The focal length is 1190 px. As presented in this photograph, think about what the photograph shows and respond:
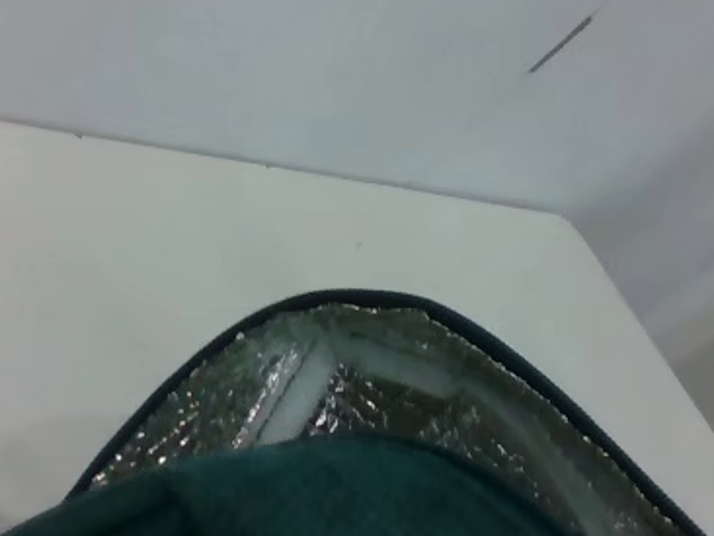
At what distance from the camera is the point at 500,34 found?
0.633 meters

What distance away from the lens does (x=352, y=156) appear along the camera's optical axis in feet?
2.196

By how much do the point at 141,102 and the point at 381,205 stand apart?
0.696ft

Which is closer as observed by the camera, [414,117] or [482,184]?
[414,117]

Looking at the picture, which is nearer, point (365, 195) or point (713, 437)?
point (365, 195)

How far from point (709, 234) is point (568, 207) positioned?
0.337m

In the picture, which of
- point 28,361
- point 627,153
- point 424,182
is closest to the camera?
point 28,361

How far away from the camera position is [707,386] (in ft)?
5.844

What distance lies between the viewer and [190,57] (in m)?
0.513

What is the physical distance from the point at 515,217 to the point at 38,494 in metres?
0.526

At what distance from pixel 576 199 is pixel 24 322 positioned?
1.883 ft

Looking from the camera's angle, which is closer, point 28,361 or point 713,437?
point 28,361

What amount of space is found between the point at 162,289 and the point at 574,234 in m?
0.483

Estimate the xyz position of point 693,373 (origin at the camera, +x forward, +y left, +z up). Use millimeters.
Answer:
(1791, -496, -157)

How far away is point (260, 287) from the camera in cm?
55.6

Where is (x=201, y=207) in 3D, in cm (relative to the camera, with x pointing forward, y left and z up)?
(56.0, 7.3, 2.9)

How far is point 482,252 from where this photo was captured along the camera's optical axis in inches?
30.30

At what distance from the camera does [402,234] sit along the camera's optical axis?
2.302ft

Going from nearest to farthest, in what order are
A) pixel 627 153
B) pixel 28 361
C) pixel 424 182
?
1. pixel 28 361
2. pixel 424 182
3. pixel 627 153

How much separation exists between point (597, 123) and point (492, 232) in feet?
0.325

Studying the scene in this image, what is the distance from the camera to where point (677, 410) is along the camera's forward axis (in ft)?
2.787

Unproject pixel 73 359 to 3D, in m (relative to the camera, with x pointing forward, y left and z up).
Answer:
(0.434, 0.105, -0.034)

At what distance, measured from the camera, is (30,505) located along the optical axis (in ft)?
1.236
